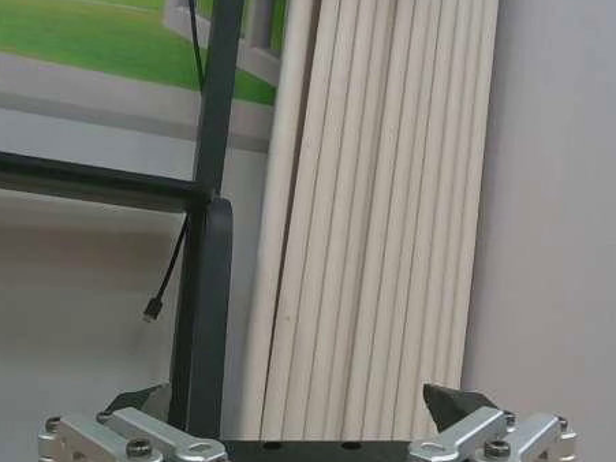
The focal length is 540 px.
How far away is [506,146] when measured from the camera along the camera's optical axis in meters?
0.934

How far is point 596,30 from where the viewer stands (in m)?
0.801

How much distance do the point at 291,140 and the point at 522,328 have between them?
0.461 m

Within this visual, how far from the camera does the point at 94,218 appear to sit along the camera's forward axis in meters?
0.860

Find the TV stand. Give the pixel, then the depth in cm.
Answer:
(205, 282), 66.8 cm

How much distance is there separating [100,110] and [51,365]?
16.74 inches

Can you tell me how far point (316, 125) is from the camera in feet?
2.756

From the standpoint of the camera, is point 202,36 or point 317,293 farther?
point 202,36

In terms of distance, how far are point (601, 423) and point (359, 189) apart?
0.462 metres

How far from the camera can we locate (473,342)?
3.065 ft

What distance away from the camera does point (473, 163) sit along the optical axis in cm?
92.9

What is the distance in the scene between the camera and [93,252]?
0.859 meters

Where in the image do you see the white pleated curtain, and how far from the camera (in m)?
(373, 171), 0.878 m

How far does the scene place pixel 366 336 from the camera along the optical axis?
86.1 cm

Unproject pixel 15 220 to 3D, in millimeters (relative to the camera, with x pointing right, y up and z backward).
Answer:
(-463, 17, -819)

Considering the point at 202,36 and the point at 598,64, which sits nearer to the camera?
the point at 598,64

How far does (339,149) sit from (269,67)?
0.225 metres

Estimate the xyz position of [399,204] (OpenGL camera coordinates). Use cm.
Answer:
(14.7, 4.2, -88.3)
